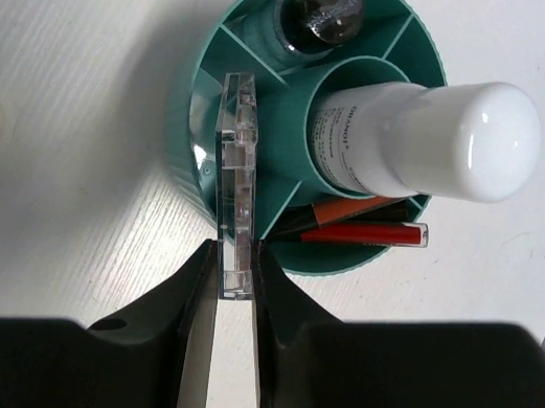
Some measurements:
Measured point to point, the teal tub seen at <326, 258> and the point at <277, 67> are 11 centimeters apart.
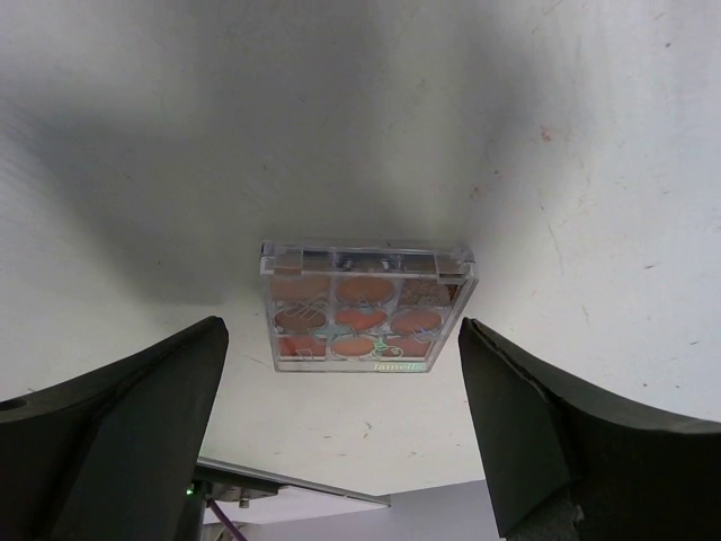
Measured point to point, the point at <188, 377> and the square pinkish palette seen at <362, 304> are 6 centimeters apart.
